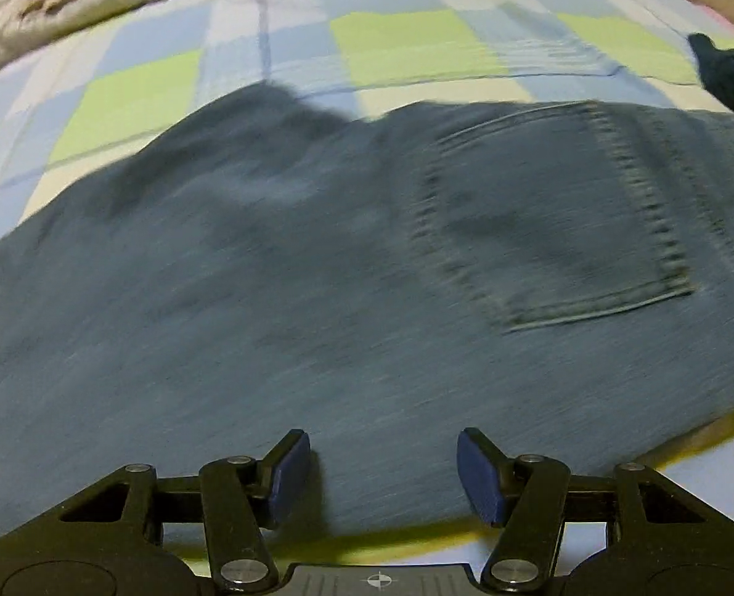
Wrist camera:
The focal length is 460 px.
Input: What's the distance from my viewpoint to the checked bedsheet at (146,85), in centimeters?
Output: 41.2 cm
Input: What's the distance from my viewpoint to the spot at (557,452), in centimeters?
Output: 15.8 cm
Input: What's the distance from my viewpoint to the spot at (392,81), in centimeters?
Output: 37.4 cm
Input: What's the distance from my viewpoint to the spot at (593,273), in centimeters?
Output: 19.5 cm
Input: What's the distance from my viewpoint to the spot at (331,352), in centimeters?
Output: 20.1 cm
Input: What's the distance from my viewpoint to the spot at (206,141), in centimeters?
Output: 26.6 cm
